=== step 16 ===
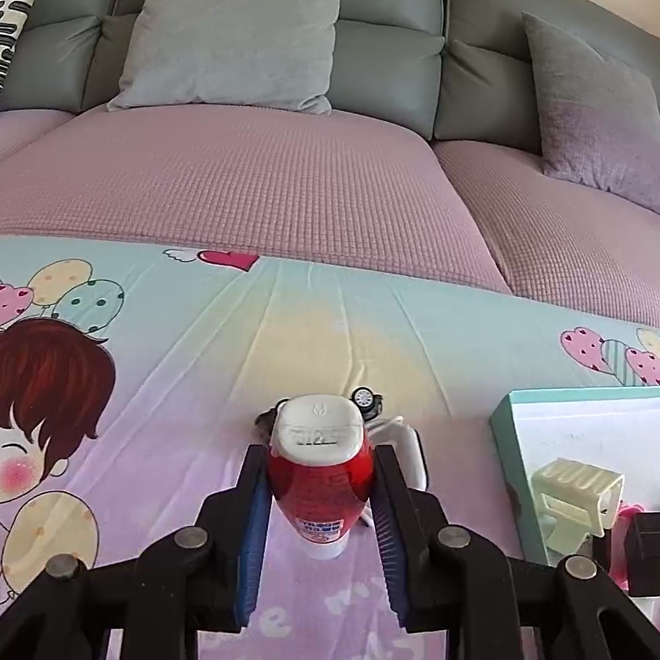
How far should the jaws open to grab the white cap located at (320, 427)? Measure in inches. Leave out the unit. 1.0
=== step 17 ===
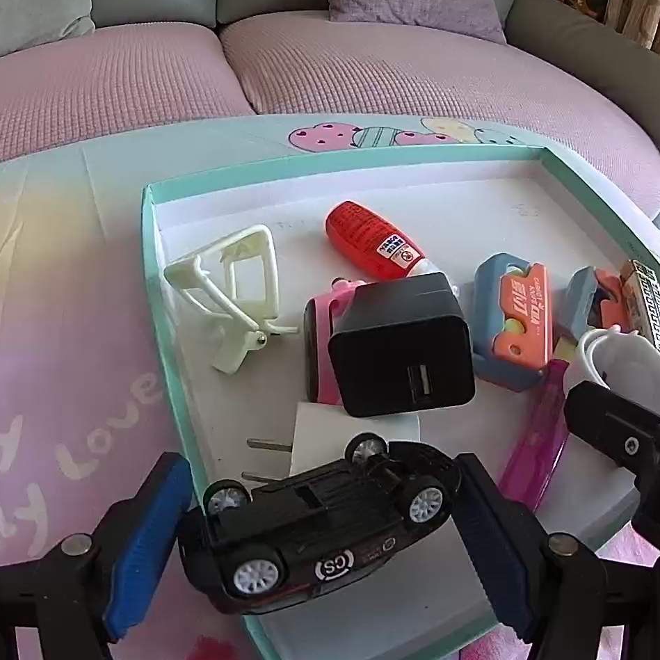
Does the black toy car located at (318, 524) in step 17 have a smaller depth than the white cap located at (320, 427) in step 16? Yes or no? Yes.
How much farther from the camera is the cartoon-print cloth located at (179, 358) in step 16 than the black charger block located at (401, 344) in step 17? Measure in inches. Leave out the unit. 5.9
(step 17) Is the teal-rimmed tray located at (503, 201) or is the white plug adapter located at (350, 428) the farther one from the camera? teal-rimmed tray
